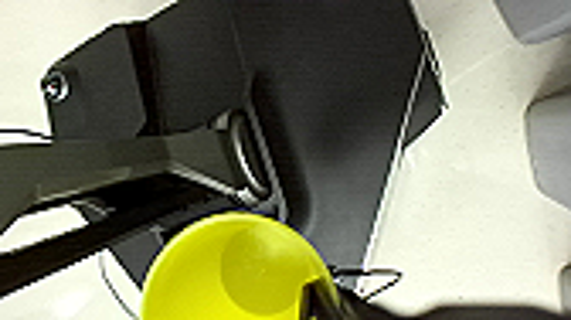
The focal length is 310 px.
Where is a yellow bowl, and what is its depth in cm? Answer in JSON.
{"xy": [236, 267], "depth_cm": 18.3}
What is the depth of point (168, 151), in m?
0.28
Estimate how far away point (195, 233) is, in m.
0.15
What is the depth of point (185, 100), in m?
0.52
